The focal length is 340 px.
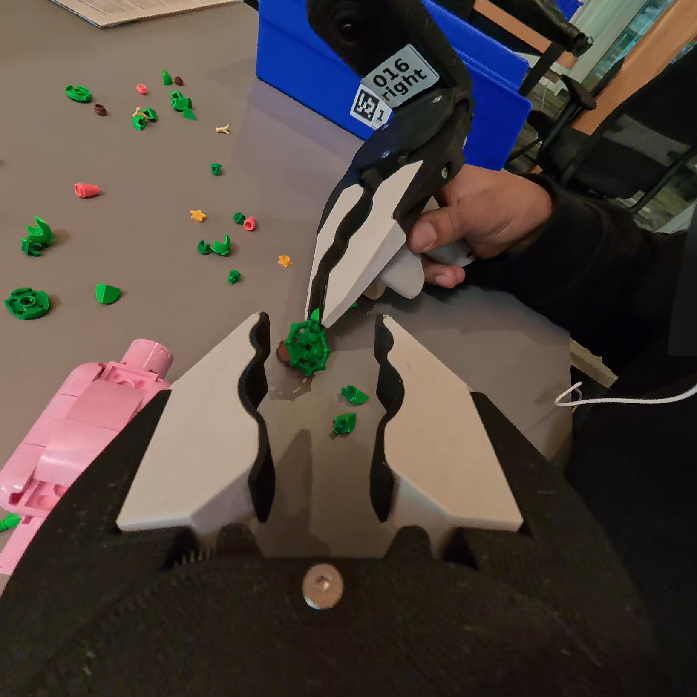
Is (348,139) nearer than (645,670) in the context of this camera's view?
No

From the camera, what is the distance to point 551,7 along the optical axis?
3.854ft

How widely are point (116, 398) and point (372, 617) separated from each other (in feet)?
0.318

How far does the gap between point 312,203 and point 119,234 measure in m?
0.149

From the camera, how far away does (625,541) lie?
0.548ft

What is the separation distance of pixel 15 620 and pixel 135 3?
549 millimetres

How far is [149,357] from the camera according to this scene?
11.9 centimetres

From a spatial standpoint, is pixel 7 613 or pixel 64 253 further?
pixel 64 253

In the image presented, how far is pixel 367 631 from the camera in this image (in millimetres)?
45

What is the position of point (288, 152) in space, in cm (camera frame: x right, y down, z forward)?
(-5.7, -18.1, 31.8)

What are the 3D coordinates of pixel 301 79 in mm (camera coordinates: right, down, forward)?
(-51, -284, 365)

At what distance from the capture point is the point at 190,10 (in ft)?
1.339

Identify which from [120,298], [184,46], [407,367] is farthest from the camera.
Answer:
[184,46]

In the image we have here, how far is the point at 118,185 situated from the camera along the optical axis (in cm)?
21.6

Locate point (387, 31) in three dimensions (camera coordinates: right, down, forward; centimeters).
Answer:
(2.0, -16.7, 18.5)

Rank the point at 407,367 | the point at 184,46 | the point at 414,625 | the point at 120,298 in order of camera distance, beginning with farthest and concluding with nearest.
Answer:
1. the point at 184,46
2. the point at 120,298
3. the point at 407,367
4. the point at 414,625

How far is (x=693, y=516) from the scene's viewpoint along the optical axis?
0.158 metres

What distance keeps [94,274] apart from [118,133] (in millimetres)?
139

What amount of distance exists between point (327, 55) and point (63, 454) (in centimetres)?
40.7

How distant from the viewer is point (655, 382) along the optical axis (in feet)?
0.756

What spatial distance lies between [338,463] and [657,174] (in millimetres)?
2030

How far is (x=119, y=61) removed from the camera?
0.961ft

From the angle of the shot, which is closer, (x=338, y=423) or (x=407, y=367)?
(x=407, y=367)
